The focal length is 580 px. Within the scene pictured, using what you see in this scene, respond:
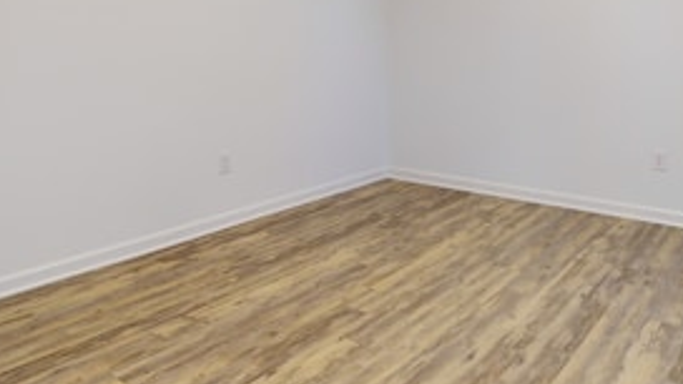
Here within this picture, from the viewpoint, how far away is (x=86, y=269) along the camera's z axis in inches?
128

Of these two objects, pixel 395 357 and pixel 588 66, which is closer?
pixel 395 357

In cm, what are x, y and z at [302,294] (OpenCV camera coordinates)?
(-15, 45, 288)

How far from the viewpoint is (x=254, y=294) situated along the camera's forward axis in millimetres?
2904

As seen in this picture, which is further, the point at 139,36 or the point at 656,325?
the point at 139,36

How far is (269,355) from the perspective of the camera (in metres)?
2.38

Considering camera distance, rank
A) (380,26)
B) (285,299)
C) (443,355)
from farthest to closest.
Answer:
1. (380,26)
2. (285,299)
3. (443,355)

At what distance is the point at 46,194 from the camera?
10.1ft

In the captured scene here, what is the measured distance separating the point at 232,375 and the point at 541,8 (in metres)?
3.19

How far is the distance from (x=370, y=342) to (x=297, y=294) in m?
0.57

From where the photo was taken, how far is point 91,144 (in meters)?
3.21

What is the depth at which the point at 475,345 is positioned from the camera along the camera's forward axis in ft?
7.75

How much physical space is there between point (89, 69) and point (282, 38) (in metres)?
1.37

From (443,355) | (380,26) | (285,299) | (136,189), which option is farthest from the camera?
(380,26)

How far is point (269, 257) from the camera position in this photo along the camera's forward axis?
3.37m

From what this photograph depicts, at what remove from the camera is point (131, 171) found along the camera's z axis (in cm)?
340

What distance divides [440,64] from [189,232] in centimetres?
233

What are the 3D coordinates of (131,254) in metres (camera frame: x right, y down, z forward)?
(-1.10, 0.30, 3.44)

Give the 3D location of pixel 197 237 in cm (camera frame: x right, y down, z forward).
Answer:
(-83, 23, 373)

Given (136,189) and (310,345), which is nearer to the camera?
(310,345)

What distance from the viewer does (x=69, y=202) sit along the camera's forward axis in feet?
10.4

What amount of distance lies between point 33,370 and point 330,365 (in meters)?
1.05

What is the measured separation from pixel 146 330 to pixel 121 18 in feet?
5.34
